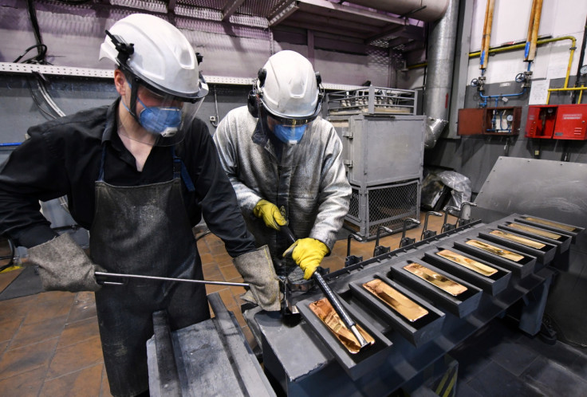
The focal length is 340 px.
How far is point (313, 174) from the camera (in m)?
1.554
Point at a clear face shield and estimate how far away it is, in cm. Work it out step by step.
Pixel: (158, 115)
Endpoints: (121, 104), (191, 121)
Size in the image = √((191 - 121)² + (121 - 104)²) = 72 px
Real size ≈ 21.0 cm
Distance from the camera = focal length × real size / size in the image = 340 × 21.0 / 72 = 99.2 cm
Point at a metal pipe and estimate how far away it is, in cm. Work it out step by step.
Pixel: (167, 280)
Endpoints: (94, 273), (247, 284)
Size in the image = √((247 - 94)² + (284 - 273)²) = 153 px
Real size ≈ 46.6 cm
Distance from the camera = focal length × real size / size in the image = 340 × 46.6 / 153 = 103.6 cm
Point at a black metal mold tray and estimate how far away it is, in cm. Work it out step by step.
Pixel: (337, 347)
Endpoints: (297, 302), (380, 364)
Size in the image = √((380 - 297)² + (364 - 302)²) = 104 px
Real size ≈ 26.1 cm
Distance from the camera = focal length × real size / size in the image = 340 × 26.1 / 104 = 85.3 cm
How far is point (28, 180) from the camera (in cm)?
97.1
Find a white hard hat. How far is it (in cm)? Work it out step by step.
Pixel: (155, 55)
Endpoints: (112, 26), (207, 91)
Size in the image = √((207 - 112)² + (91 - 26)²) = 115 px
Real size ≈ 31.9 cm
Distance from the camera = focal length × real size / size in the image = 340 × 31.9 / 115 = 94.3 cm
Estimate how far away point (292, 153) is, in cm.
144.5
